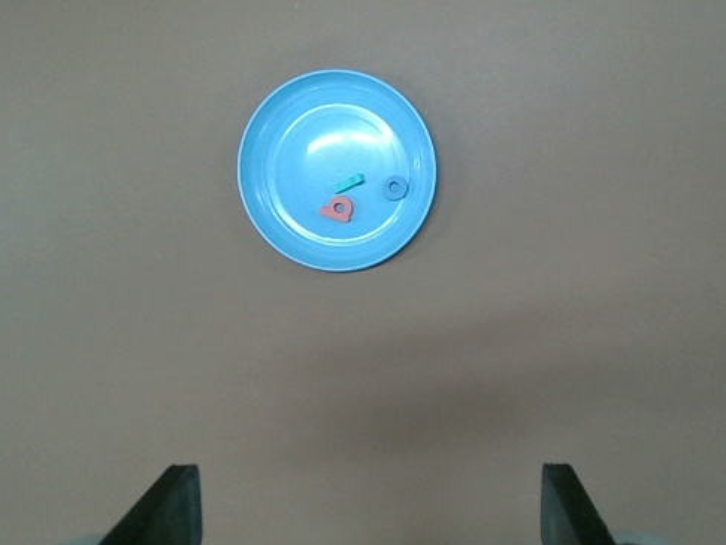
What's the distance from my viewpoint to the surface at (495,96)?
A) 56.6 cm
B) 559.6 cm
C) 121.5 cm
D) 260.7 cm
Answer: A) 56.6 cm
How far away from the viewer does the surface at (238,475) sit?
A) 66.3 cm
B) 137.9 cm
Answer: A) 66.3 cm
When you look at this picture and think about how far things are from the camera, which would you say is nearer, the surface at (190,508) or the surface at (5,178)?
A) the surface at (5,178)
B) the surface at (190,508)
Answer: B) the surface at (190,508)
